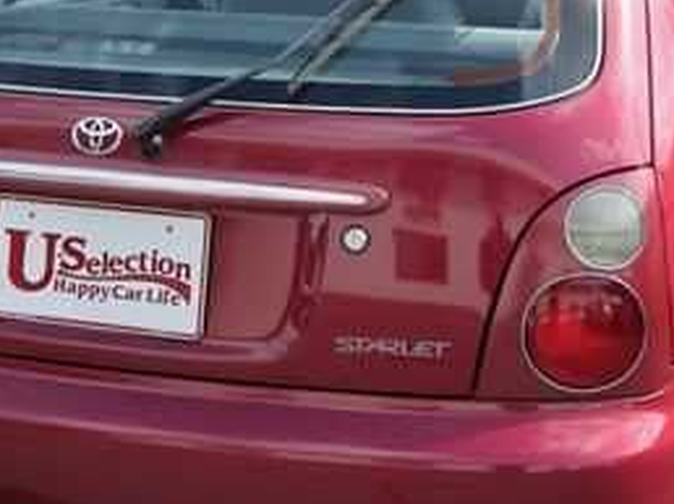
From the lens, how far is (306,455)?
3368 millimetres

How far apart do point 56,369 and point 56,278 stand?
0.14 metres

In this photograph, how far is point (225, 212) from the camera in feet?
11.3

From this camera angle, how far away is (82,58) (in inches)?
144

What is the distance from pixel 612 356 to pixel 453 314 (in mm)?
239

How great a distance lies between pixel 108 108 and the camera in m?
3.54

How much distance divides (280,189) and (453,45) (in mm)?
342

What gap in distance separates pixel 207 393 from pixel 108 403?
0.16 meters

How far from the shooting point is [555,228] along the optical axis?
334cm

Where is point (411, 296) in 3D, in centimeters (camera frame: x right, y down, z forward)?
(11, 6, 337)

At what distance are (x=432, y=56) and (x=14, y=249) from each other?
0.71 meters

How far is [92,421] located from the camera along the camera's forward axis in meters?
3.50

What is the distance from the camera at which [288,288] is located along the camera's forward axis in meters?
3.42

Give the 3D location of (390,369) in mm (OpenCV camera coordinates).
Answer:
(77, 170, 3387)

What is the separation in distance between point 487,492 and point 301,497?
10.7 inches

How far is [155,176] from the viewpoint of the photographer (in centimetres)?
347

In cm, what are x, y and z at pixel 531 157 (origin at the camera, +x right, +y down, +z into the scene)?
(28, -13, 334)

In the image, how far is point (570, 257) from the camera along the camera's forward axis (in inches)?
132
